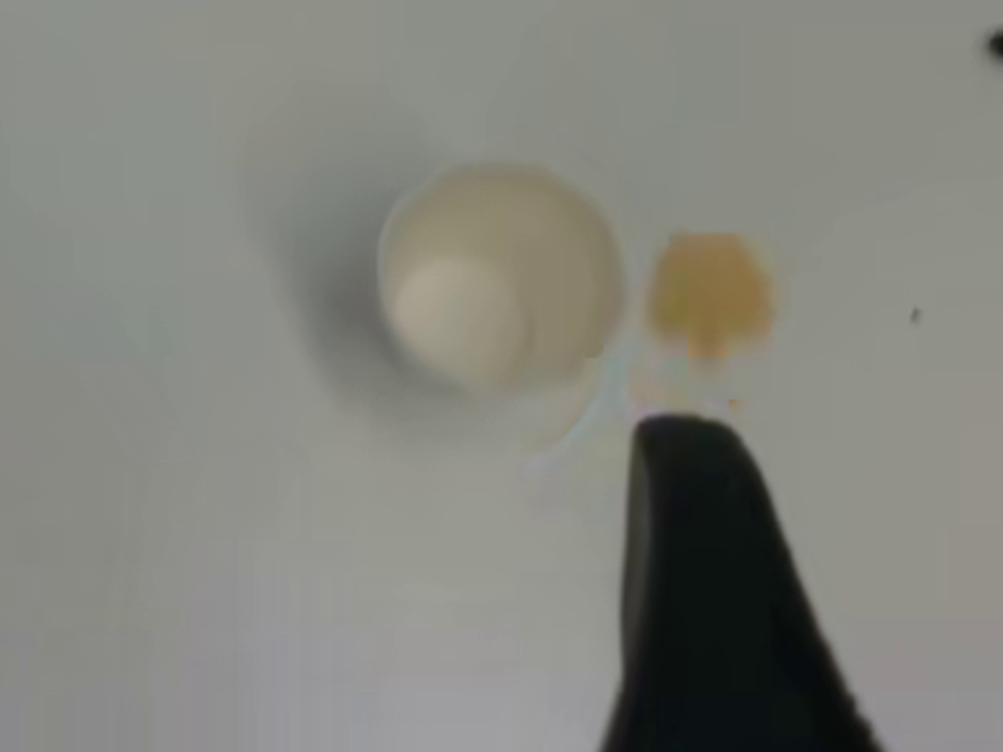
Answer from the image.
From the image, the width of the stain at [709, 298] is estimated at 2.2in.
